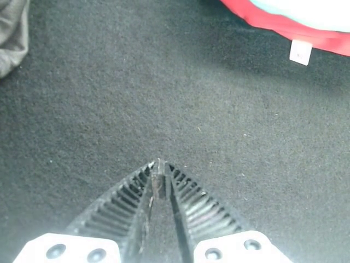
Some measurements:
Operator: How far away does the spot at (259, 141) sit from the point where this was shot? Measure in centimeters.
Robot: About 16.3 centimetres.
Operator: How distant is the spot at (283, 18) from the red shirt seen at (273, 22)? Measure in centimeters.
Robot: About 0.7 centimetres.
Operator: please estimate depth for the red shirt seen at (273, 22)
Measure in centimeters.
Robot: About 15.8 centimetres.
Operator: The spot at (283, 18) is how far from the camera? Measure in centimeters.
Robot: About 15.2 centimetres.
